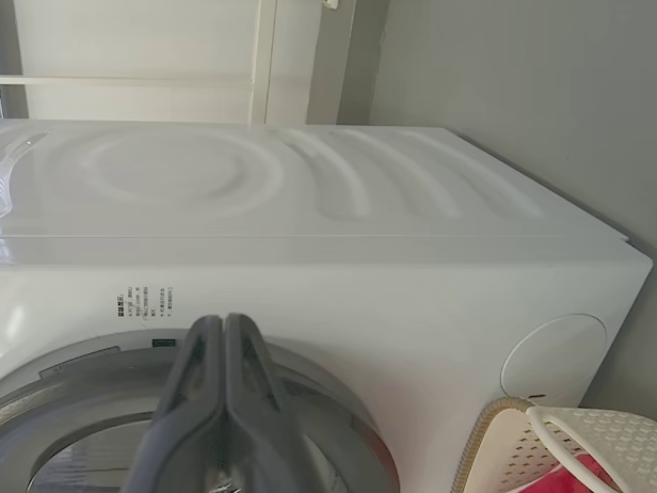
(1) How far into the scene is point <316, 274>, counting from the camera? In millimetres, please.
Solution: Around 419 millimetres
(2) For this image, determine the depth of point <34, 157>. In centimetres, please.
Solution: Around 53.2 centimetres
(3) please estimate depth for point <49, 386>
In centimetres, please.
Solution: Around 36.8 centimetres
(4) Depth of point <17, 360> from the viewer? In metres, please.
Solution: Around 0.386 metres
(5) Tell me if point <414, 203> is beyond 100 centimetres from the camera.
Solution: No
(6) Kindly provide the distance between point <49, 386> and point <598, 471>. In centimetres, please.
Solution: Around 43.2 centimetres
